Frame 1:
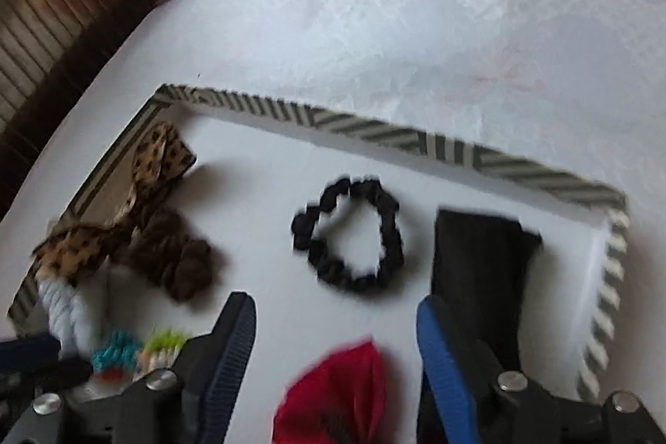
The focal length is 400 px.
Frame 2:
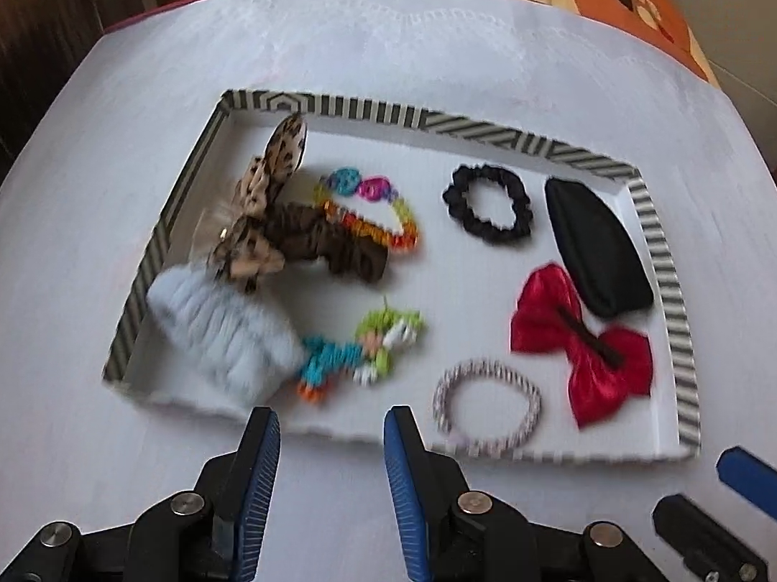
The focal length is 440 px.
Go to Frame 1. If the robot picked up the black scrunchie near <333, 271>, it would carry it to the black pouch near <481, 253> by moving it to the right in the frame.
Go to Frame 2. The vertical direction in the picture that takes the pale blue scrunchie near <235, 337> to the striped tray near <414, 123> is up.
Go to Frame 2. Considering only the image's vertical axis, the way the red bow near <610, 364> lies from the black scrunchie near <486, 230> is down.
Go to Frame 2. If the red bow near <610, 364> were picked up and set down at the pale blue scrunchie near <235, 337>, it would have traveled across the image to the left.
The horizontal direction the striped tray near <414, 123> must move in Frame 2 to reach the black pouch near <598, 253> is right.
